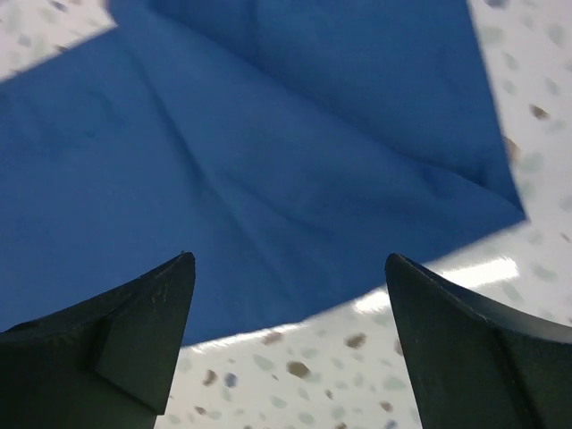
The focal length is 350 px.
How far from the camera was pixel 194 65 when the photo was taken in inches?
10.18

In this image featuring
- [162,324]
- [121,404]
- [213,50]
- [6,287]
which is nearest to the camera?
[121,404]

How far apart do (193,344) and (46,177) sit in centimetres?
23.0

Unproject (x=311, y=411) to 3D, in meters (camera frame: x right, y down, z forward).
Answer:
(0.017, 0.179, 0.326)

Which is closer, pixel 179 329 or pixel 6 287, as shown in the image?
pixel 179 329

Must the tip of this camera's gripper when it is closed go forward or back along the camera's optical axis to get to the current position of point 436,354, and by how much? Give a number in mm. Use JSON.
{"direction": "back", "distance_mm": 52}

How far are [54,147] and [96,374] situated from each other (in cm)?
36.0

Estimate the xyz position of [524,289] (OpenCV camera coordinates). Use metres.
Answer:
(0.182, 0.054, 0.274)

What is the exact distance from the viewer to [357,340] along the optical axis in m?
0.308

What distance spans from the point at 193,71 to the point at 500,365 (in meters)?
0.264

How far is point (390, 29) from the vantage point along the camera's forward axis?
27.4 cm

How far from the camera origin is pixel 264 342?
1.079 feet

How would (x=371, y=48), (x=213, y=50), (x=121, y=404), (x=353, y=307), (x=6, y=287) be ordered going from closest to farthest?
(x=121, y=404), (x=213, y=50), (x=371, y=48), (x=353, y=307), (x=6, y=287)

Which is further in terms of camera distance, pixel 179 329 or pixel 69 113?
pixel 69 113

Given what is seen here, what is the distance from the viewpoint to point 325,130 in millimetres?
260

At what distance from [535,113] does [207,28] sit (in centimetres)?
27.5

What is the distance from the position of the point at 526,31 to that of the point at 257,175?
0.742 ft

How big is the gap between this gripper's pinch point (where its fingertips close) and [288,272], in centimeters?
16.6

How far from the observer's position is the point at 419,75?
27.3 centimetres

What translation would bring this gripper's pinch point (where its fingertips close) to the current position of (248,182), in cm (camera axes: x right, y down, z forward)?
(-3.4, -4.8, 13.2)

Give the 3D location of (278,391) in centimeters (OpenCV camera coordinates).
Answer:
(-1.4, 16.2, 33.2)

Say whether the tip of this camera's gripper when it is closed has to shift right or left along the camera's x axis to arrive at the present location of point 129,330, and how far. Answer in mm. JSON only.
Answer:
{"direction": "left", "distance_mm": 41}

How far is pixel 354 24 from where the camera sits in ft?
0.915

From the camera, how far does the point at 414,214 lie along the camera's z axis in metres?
0.269

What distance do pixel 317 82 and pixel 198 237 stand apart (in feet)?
0.569

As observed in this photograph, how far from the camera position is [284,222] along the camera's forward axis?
0.905ft

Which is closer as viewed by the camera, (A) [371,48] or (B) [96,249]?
(A) [371,48]
